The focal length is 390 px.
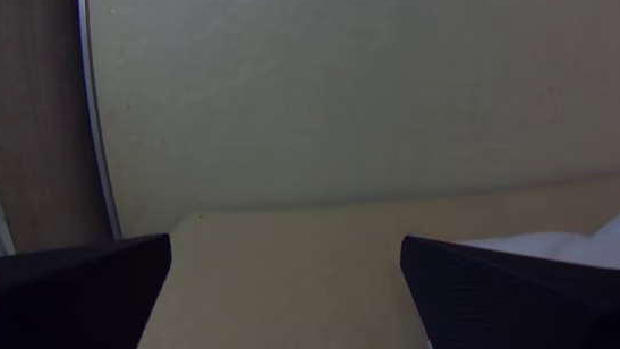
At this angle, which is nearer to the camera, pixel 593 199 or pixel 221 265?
pixel 221 265

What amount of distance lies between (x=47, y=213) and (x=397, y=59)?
0.57 metres

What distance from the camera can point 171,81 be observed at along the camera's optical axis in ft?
1.81

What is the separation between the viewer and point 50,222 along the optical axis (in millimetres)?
510

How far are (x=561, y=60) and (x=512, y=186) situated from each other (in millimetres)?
216

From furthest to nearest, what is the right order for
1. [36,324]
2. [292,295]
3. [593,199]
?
[593,199], [292,295], [36,324]

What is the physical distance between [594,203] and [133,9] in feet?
2.37

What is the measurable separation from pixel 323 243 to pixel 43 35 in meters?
0.51

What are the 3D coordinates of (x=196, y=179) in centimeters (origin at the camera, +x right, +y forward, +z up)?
(-17.7, 60.0, -0.9)

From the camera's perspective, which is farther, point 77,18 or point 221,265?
point 77,18

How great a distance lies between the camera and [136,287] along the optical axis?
0.08 metres

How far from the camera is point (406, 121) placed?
55.5 cm

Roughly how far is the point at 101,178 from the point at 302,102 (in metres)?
0.36

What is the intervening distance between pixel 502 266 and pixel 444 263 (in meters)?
0.02

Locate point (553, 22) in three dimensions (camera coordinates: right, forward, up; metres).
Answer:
(0.384, 0.490, 0.227)

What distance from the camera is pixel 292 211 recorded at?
51.0 cm

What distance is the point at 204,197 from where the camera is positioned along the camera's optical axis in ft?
2.00

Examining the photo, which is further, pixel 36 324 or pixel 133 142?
pixel 133 142

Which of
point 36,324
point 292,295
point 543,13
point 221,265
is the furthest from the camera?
point 543,13

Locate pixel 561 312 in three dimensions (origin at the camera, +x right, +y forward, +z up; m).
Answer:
(0.039, 0.049, -0.022)

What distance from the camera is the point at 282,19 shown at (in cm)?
51.8

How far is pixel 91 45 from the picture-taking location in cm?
53.7

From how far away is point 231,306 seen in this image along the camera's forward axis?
319 mm
